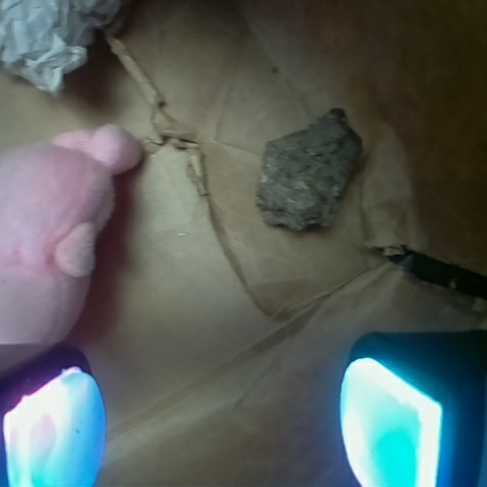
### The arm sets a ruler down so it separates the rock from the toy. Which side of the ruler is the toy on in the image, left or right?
Left.

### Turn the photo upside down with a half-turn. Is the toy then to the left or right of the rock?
Right.

